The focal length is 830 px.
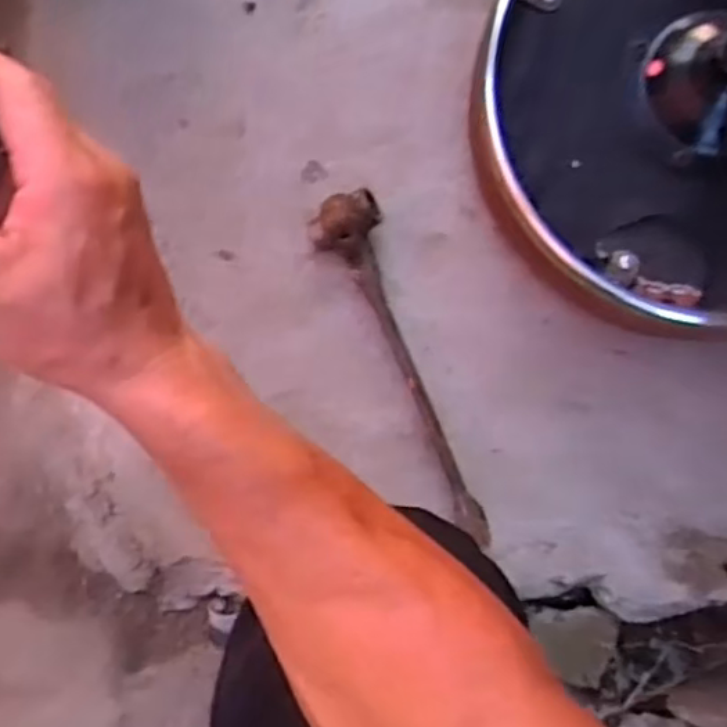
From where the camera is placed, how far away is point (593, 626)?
665mm

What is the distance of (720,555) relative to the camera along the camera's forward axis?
2.098ft

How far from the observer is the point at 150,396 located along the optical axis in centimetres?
31.9

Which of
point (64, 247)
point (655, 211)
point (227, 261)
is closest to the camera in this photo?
point (64, 247)

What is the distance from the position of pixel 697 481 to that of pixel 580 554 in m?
0.11

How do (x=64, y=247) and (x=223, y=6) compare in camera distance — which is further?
(x=223, y=6)

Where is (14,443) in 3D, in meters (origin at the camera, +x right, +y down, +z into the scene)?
(-0.281, 0.065, 0.657)

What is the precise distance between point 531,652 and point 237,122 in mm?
475

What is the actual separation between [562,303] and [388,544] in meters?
0.37

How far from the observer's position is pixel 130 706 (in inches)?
26.17

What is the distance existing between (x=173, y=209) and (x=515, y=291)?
0.892 ft

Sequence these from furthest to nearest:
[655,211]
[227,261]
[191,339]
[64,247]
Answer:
[227,261] > [655,211] > [191,339] > [64,247]

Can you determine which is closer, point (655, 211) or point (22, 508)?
point (655, 211)

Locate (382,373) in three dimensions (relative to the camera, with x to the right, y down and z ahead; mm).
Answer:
(15, 8, 635)

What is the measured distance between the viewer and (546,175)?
0.61 m

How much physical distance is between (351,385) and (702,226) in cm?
27.0

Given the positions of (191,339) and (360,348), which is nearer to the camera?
(191,339)

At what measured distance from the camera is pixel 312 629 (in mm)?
327

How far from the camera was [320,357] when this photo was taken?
0.63 metres

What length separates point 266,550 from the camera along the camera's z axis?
12.91 inches

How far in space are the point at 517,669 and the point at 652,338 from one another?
391 millimetres

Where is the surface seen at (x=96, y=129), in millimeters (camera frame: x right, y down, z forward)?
(-208, -181, 649)

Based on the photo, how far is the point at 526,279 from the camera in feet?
2.12
